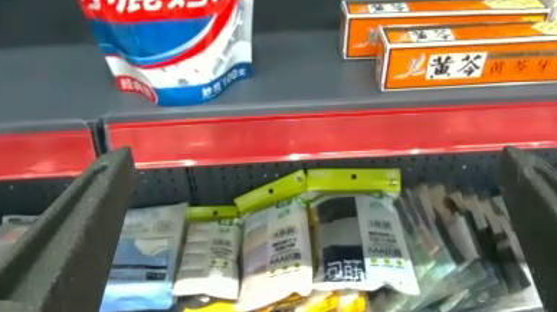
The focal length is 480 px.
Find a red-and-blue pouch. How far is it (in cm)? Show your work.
Position in the image: (160, 7)
Endpoints: (84, 13), (252, 13)
Size in the image = 252 − 84 = 168 px
Real size ≈ 13.0 cm
Distance = focal length × real size / size in the image = 480 × 13.0 / 168 = 37.1 cm
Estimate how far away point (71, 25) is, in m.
0.54
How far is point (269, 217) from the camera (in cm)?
79.7
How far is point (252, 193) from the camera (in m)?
0.83
